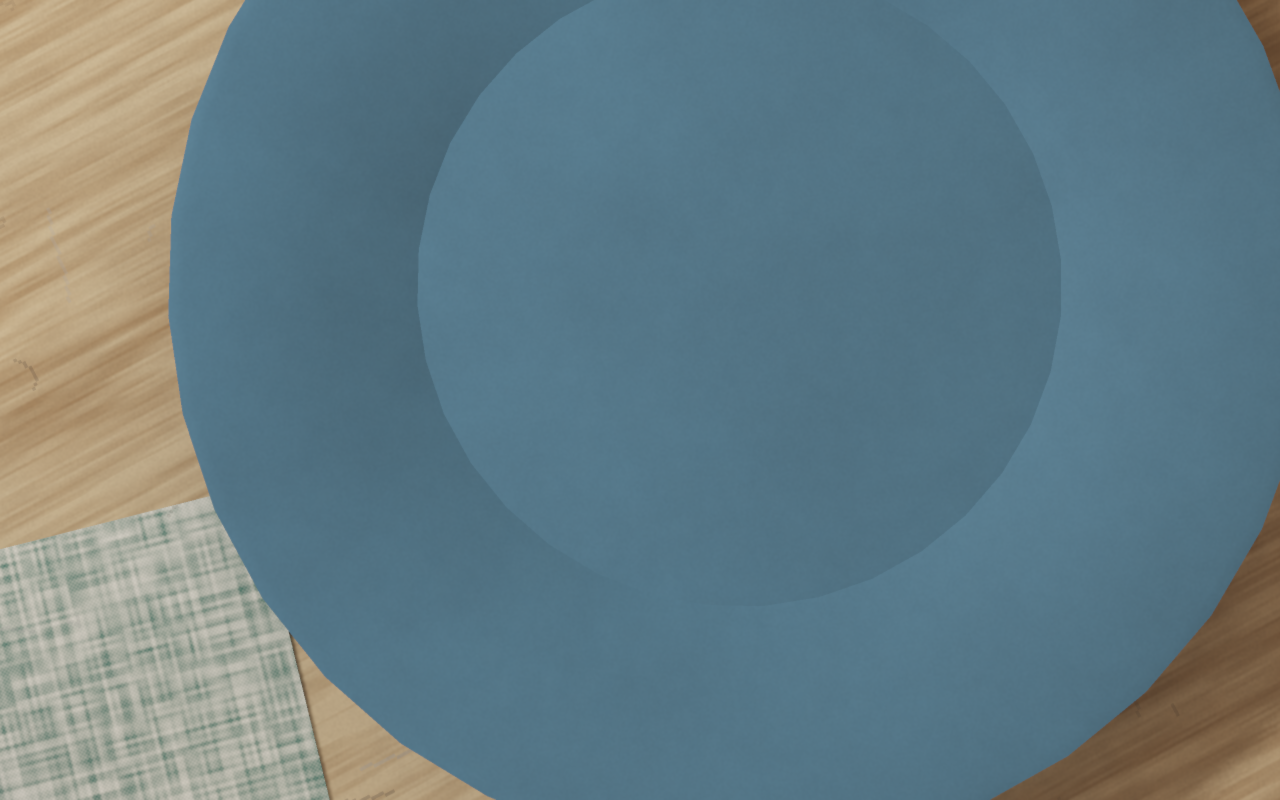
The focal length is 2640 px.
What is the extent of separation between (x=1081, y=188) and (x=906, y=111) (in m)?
0.041

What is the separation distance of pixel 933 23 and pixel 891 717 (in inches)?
5.82

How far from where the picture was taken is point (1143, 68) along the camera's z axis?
556 millimetres

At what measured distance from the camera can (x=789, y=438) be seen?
0.558 m

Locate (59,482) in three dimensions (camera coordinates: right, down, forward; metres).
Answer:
(-0.124, 0.018, 0.562)

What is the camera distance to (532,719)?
54.5 centimetres

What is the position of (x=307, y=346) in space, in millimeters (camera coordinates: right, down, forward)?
(-70, -11, 552)

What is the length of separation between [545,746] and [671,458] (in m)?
0.066

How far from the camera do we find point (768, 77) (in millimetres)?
564

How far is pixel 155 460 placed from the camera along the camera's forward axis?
0.563 m

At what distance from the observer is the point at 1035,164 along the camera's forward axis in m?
0.563

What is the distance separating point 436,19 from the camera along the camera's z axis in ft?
1.834

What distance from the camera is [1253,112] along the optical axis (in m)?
0.551

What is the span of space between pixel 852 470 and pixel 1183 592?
7.3 centimetres

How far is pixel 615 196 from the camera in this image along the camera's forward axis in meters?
0.562

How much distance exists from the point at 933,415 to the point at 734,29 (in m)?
0.093

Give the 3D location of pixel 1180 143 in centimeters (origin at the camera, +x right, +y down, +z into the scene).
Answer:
(11.4, -5.4, 55.4)

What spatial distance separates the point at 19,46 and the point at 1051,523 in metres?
0.243
